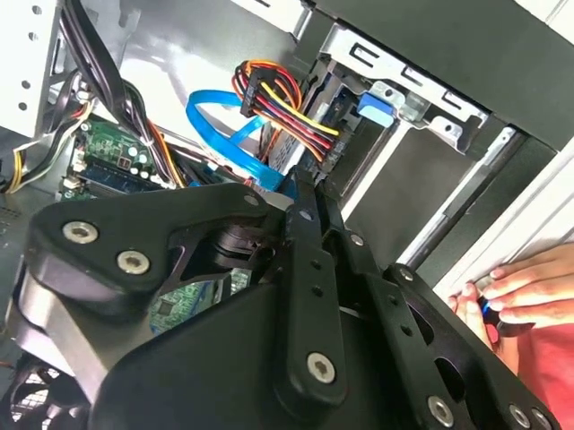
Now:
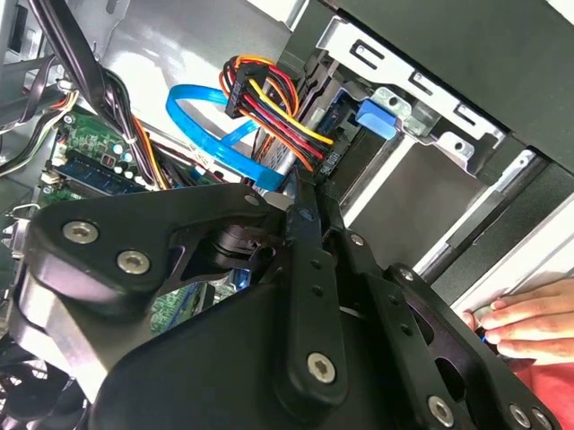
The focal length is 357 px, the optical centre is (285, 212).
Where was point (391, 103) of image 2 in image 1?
[387, 94]
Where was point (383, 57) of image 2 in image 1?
[378, 57]
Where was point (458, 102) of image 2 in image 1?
[445, 90]
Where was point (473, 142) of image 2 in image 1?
[460, 124]
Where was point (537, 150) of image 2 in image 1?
[516, 127]
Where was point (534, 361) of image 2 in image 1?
[533, 325]
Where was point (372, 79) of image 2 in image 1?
[370, 75]
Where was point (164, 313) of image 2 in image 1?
[184, 304]
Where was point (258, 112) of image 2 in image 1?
[270, 110]
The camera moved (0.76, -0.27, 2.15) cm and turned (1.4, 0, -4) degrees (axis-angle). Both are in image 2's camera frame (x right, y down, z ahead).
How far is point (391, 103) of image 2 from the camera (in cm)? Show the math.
Match in image 1: (387, 94)
Lens distortion: small
With the camera's turn undone = (387, 94) rotated by (-1.4, 0, 4) degrees = (394, 111)
Disparity in y = 111 - 103 = 8 px, too small to triangulate
Depth ≈ 14.2 cm
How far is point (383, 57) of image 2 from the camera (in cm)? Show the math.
Match in image 1: (378, 57)
Lens distortion: small
With the camera's turn undone = (378, 57) rotated by (-1.4, 0, 4) degrees = (387, 74)
Disparity in y = 74 - 57 = 17 px
Pixels from centre = 74 - 212 = -138 px
Depth = (focal length · move down - pixels from centre · move ahead) / disparity = (357 · (-0.27) - (-138) · 2.15) / 17 = (-96.39 - (-296.7)) / 17 = 200.31 / 17 = 11.8 cm
